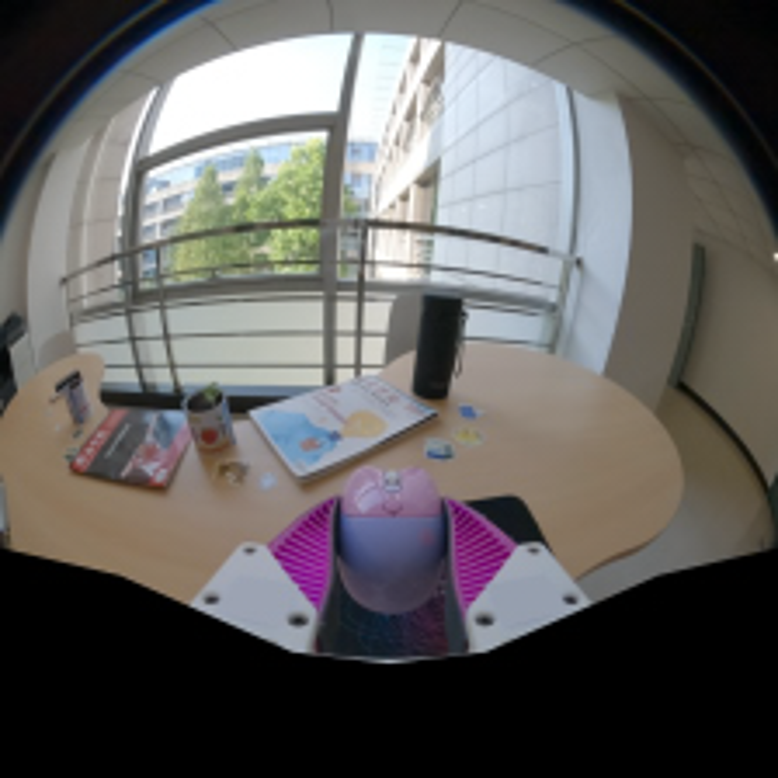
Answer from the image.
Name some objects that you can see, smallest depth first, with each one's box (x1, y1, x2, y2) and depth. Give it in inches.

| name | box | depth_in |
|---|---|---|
| mug | [184, 392, 236, 452] | 15.2 |
| small sticker | [215, 458, 250, 486] | 15.3 |
| small sticker | [424, 438, 455, 458] | 18.8 |
| small sticker | [452, 427, 483, 445] | 20.2 |
| black cylindrical speaker | [413, 295, 465, 399] | 21.4 |
| gray chair | [386, 292, 424, 365] | 50.0 |

